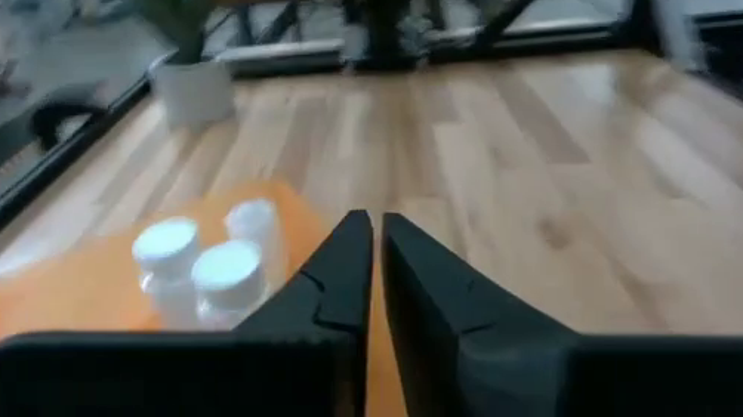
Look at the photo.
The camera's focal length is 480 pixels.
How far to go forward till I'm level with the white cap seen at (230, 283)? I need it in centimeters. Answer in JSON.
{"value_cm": 9.2}
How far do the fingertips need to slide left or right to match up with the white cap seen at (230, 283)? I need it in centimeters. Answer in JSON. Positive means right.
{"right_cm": -6.0}
